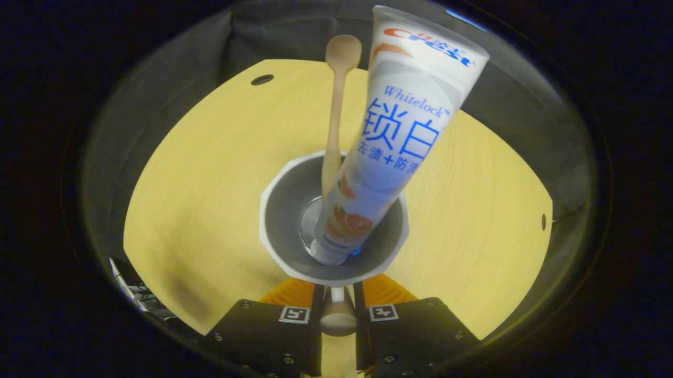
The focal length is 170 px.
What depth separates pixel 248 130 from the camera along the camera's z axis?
23.5cm

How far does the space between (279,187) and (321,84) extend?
0.305 m

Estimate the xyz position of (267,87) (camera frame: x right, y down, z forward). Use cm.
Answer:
(-15.1, -25.8, 27.1)

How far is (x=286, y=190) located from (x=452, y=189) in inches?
9.16

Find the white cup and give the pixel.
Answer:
(333, 220)

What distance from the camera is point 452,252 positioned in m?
0.185

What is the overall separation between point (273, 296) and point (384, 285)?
0.072m

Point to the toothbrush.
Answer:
[336,105]

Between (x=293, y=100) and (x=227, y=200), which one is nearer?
(x=227, y=200)

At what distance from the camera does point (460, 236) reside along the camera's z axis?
0.630 feet

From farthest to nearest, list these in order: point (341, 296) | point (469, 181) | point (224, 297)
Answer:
point (469, 181), point (224, 297), point (341, 296)

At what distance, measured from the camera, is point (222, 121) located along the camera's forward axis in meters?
0.239

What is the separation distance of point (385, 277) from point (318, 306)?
5.4cm

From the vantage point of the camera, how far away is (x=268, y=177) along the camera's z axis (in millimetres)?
214

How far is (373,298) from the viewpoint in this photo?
0.261 ft

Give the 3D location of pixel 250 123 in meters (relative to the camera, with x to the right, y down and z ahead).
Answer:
(-0.150, -0.136, 0.239)

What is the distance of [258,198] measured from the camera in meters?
0.205

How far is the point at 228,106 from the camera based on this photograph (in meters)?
0.252

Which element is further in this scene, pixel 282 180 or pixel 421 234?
pixel 421 234

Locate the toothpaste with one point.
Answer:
(391, 142)
